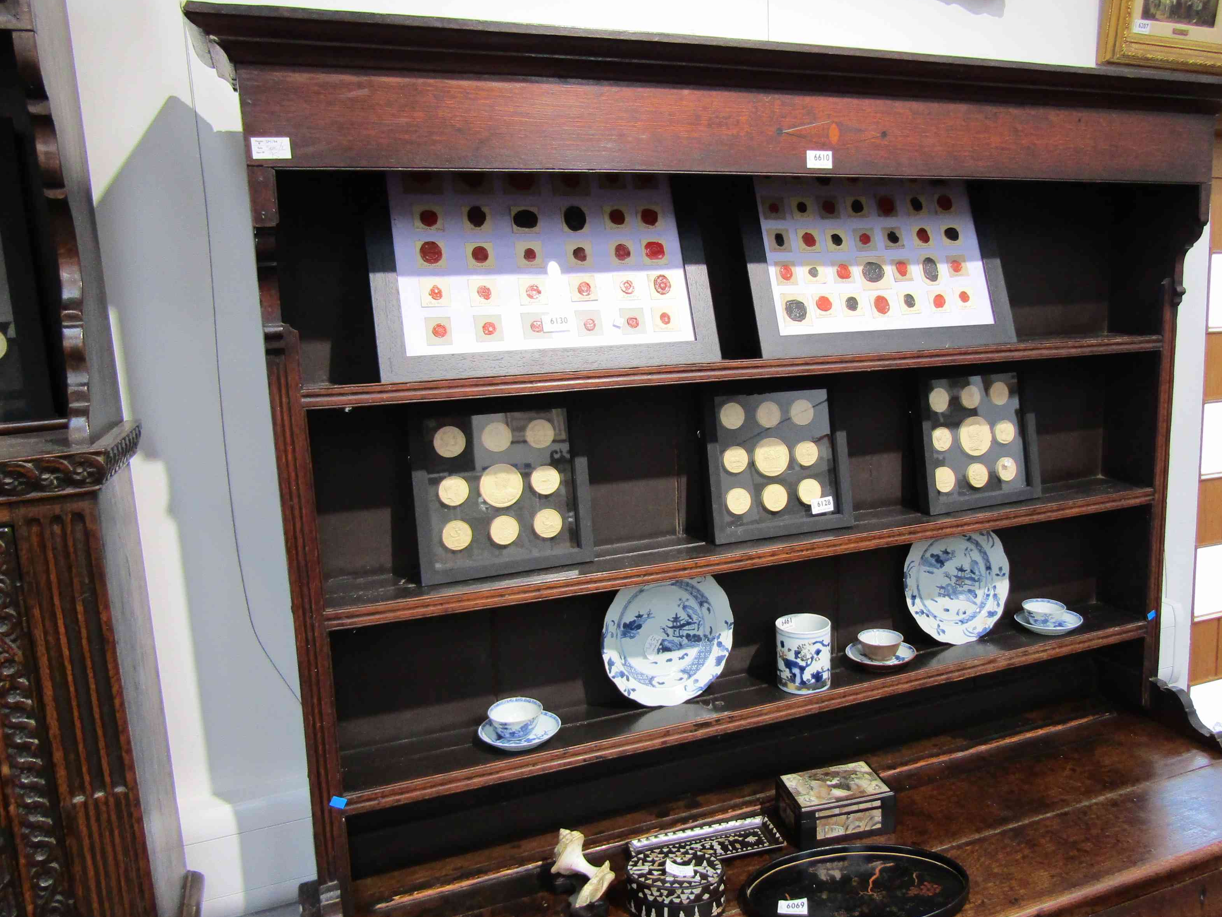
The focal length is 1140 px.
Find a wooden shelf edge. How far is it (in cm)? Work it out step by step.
Location: (727, 369)
Endpoints: (301, 398), (1160, 341)
Size in the image = sqrt((1160 - 301)^2 + (398 - 341)^2) = 861 px
Actual size ≈ 130.0 cm
Depth = focal length * actual size / size in the image = 1140 * 130.0 / 861 = 172.1 cm
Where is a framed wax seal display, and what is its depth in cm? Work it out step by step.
Location: (534, 276)
Endpoints: (369, 270), (707, 279)
Size in the image = sqrt((707 - 369)^2 + (279 - 270)^2) = 338 px
Actual size ≈ 52.1 cm
Depth = focal length * actual size / size in the image = 1140 * 52.1 / 338 = 175.7 cm
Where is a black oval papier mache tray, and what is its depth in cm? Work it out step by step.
Location: (856, 892)
Endpoints: (740, 898), (970, 886)
Size in the image = sqrt((970 - 740)^2 + (898 - 886)^2) = 230 px
Actual size ≈ 35.4 cm
Depth = focal length * actual size / size in the image = 1140 * 35.4 / 230 = 175.5 cm
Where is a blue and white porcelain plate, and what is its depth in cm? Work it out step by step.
Location: (667, 639)
Endpoints: (612, 680), (727, 597)
Size in the image = sqrt((727 - 612)^2 + (680 - 597)^2) = 142 px
Actual size ≈ 24.2 cm
Depth = focal length * actual size / size in the image = 1140 * 24.2 / 142 = 194.3 cm
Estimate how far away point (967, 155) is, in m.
1.808
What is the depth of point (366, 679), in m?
1.788
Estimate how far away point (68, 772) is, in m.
1.373
